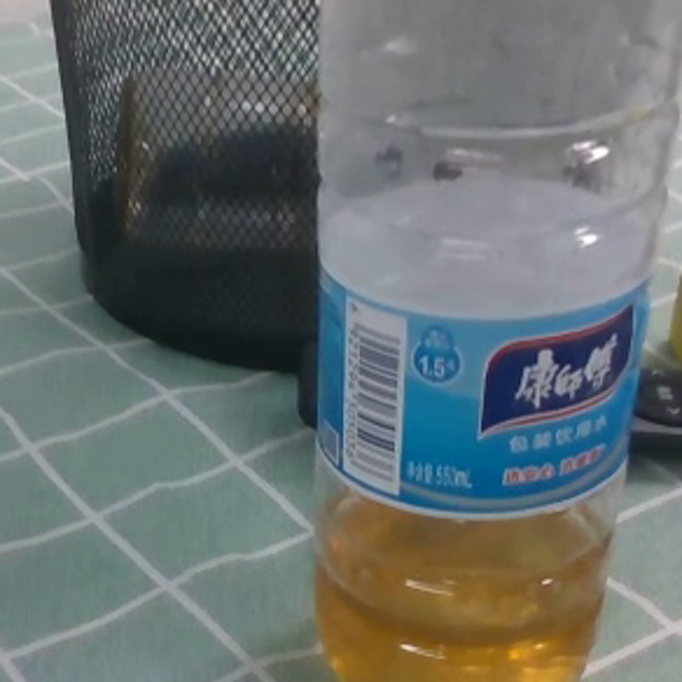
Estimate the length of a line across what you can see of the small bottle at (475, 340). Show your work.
Real span ≈ 6.0 cm
Edge pixels: (321, 337), (641, 344)
Span in pixels = √((641 - 321)² + (344 - 337)²) = 320 px
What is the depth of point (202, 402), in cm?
44.2
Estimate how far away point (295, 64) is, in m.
0.416
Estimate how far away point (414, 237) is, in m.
0.252
